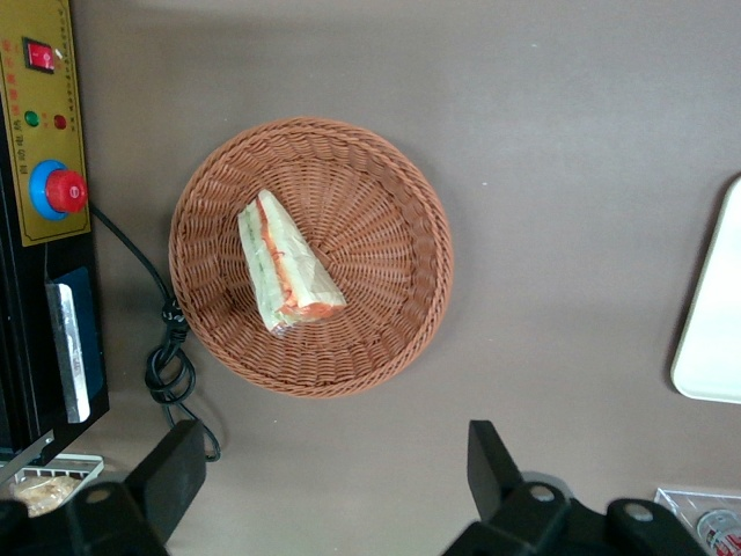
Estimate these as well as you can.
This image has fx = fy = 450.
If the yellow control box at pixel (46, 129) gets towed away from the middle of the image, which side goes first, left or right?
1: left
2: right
1
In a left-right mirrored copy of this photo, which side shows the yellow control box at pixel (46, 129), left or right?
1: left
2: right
2
